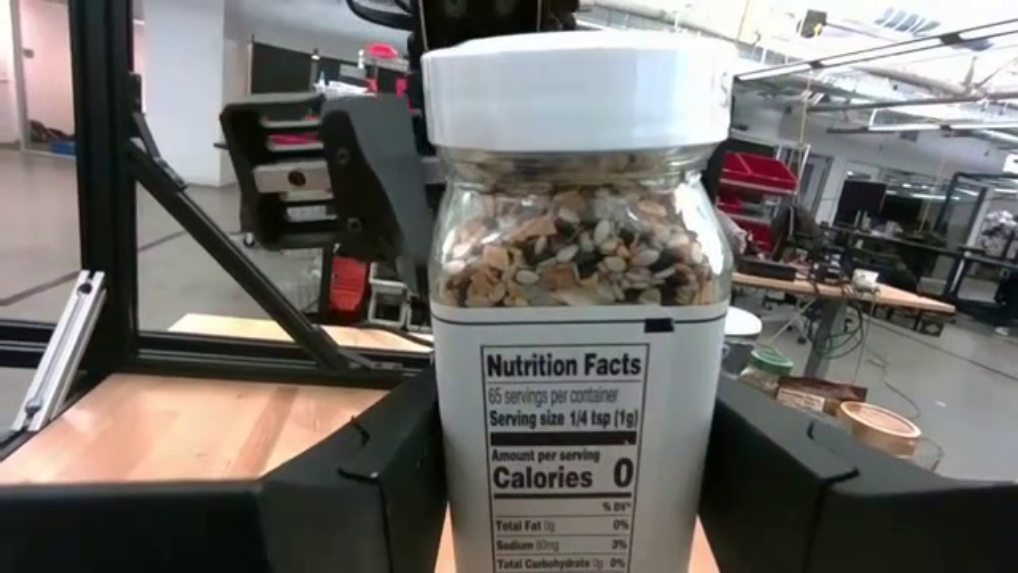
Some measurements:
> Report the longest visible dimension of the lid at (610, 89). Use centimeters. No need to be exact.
4 cm
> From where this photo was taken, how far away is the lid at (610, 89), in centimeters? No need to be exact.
6 cm
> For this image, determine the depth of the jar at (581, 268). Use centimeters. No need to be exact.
6 cm
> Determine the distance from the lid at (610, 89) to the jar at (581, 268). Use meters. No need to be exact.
0.02 m
